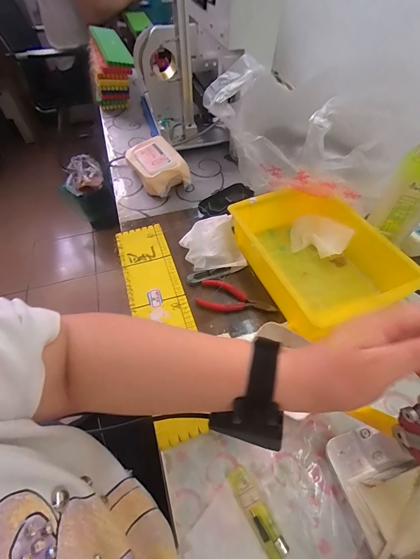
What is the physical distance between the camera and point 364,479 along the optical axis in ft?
0.888

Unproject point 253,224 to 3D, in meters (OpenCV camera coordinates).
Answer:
(0.072, -0.093, 0.473)

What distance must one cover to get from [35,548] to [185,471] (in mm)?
173

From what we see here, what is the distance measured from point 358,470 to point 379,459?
0.073 ft

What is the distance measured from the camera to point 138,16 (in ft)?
3.944

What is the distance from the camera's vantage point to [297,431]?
12.54 inches

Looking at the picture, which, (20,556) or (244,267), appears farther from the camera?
(244,267)

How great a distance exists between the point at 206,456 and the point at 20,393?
208 mm

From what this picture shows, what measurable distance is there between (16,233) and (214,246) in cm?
139.6

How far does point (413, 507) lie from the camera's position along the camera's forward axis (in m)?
0.253

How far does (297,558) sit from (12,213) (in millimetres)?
1637

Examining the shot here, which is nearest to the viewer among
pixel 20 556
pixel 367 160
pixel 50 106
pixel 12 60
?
pixel 20 556

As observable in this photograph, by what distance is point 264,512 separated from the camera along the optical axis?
0.884 ft

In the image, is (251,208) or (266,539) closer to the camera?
(266,539)

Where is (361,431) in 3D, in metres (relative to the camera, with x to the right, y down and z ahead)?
(0.157, 0.158, 0.291)

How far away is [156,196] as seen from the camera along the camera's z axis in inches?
23.01

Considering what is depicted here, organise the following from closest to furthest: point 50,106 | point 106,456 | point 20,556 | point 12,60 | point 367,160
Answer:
point 20,556
point 106,456
point 367,160
point 12,60
point 50,106

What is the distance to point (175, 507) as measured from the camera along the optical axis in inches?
11.04

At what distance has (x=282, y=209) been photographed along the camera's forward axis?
456 mm

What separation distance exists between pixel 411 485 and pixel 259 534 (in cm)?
14.8

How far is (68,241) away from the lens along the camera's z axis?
148.1cm

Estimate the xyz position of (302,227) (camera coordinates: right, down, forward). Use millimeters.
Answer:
(155, -88, 474)
